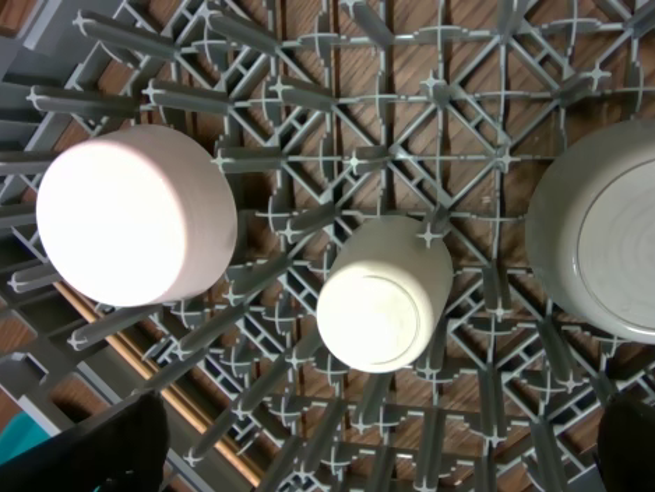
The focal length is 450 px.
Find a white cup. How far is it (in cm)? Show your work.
Location: (136, 197)
Endpoints: (45, 247), (229, 190)
Span in the image = sqrt((229 - 45)^2 + (247 - 190)^2) = 193 px
Actual span ≈ 11.1 cm
Depth = focal length * actual span / span in the image = 450 * 11.1 / 193 = 25.9 cm
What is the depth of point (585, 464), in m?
0.325
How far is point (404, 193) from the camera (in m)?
0.308
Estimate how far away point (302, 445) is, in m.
0.360
